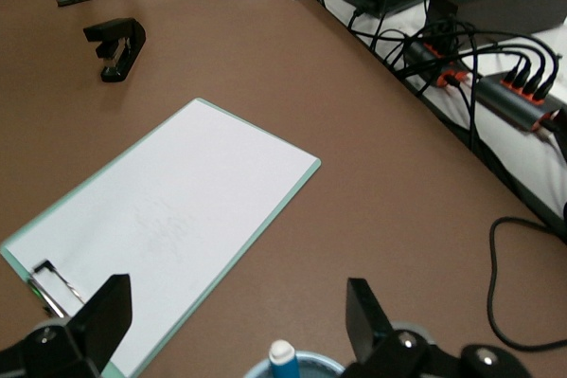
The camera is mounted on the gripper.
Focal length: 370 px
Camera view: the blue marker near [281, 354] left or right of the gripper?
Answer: right
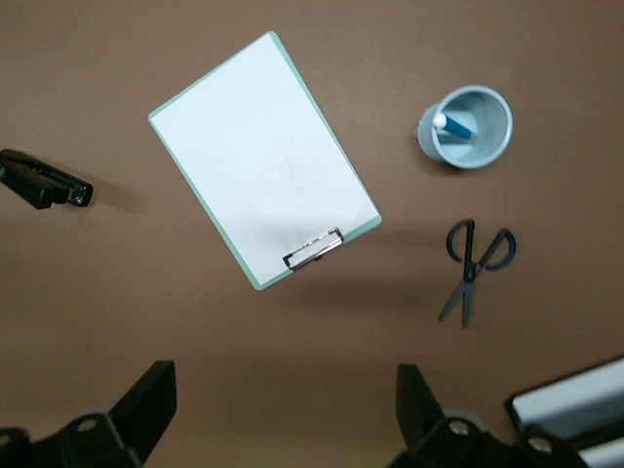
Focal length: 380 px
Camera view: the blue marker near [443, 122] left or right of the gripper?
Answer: right
